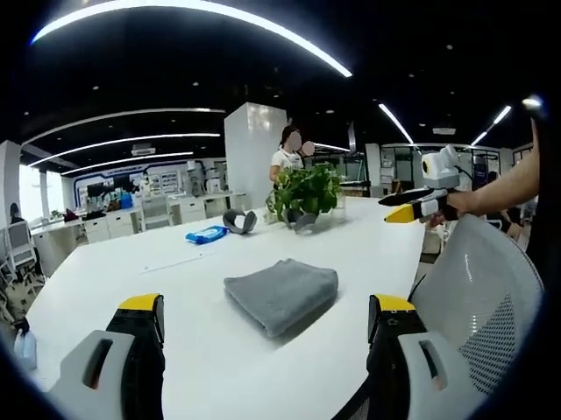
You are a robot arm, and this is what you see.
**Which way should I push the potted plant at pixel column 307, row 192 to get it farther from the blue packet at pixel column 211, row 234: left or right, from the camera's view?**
Right

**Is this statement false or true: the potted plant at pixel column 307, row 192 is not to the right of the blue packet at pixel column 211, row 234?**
False

